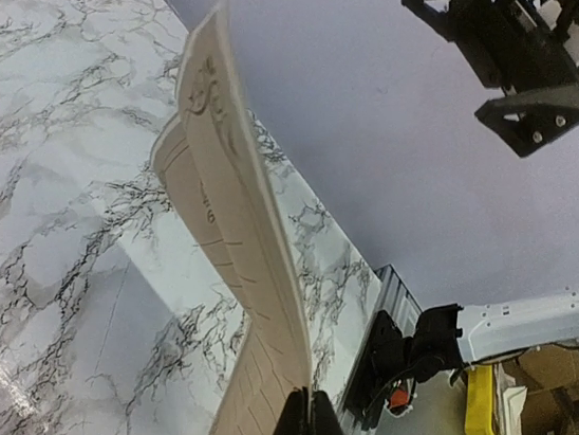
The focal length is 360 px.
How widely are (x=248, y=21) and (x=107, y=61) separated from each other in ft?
0.89

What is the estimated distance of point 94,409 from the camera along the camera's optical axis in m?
0.23

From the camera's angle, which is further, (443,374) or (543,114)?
(443,374)

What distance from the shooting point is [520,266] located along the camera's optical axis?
0.56m

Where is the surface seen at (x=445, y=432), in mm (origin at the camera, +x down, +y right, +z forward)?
(412, 294, 553)

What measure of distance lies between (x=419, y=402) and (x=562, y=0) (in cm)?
60.9

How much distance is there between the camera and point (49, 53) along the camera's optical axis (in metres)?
0.32

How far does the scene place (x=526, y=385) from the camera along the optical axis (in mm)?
1956

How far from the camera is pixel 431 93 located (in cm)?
49.4

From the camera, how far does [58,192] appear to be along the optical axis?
28.3cm

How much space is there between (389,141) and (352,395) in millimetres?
390

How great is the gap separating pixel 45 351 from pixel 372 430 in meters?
0.42

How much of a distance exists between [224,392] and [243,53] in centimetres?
53.0

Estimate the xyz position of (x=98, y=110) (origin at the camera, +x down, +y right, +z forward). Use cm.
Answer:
(-11.9, -21.4, 35.0)

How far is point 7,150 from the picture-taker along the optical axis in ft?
0.84

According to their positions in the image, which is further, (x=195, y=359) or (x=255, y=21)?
(x=255, y=21)

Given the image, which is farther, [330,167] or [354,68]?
[330,167]

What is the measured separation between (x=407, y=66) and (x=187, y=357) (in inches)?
19.18

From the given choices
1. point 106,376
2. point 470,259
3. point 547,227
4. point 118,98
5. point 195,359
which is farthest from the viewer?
point 470,259

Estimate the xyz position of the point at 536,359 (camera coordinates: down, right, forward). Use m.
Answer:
(0.950, 1.639, 1.860)

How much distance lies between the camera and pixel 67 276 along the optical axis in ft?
0.85

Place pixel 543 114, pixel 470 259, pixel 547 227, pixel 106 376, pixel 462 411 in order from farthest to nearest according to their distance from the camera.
pixel 462 411
pixel 470 259
pixel 547 227
pixel 106 376
pixel 543 114

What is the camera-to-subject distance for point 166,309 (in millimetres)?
316
